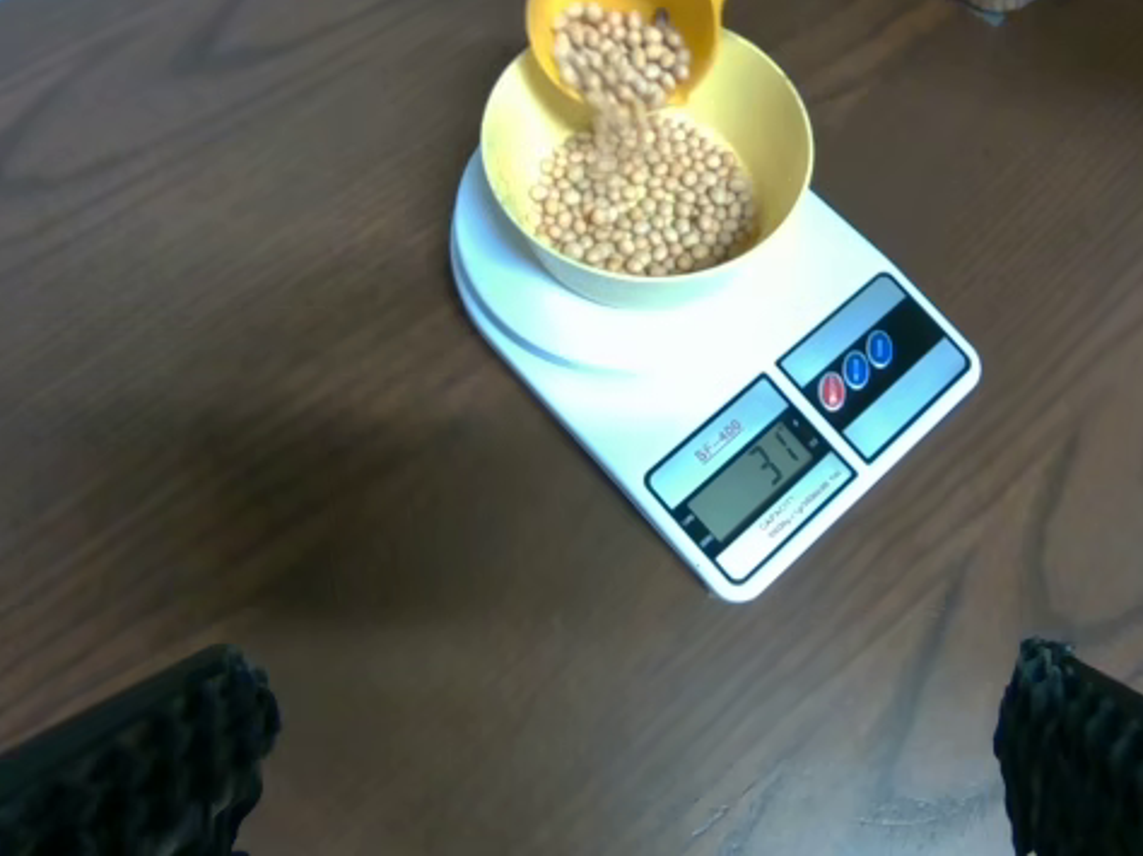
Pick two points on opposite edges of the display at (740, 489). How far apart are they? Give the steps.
True size ≈ 4.9 cm
Opposite edges: (704, 522), (796, 440)
Apparent size = sqrt((796 - 704)^2 + (522 - 440)^2) = 123 px
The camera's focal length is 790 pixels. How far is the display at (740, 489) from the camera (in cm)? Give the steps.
Depth = focal length * true size / apparent size = 790 * 4.9 / 123 = 31.5 cm
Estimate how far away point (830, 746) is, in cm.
28.6
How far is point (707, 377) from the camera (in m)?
0.312
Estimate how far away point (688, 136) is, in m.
0.323
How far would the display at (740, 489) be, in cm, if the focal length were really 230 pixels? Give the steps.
Depth = focal length * true size / apparent size = 230 * 4.9 / 123 = 9.2 cm
